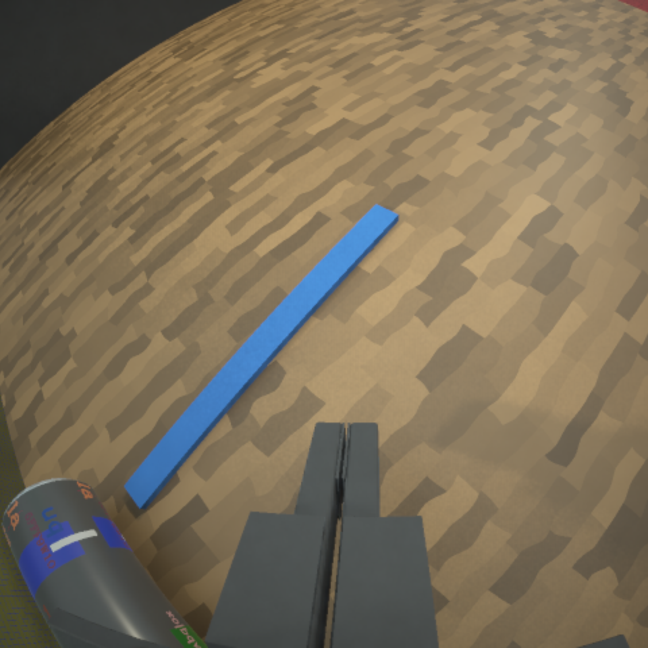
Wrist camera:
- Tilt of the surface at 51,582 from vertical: 78 degrees
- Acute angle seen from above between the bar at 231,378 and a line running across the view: 48 degrees
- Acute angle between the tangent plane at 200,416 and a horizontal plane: 0 degrees
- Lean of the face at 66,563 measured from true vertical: 56 degrees
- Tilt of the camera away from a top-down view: 31 degrees
